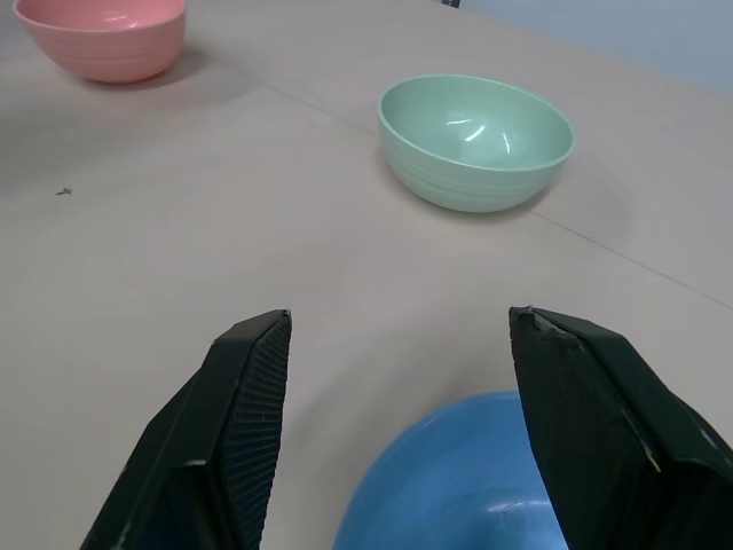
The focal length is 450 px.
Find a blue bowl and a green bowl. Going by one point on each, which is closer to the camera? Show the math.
Blue bowl: at (479, 501), depth ~ 17.1 cm
Green bowl: at (474, 143), depth ~ 35.3 cm
Comparison: 17.1 < 35.3
Closer to the camera: blue bowl
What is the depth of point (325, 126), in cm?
39.0
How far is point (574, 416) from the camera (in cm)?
7.1
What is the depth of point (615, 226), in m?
0.327
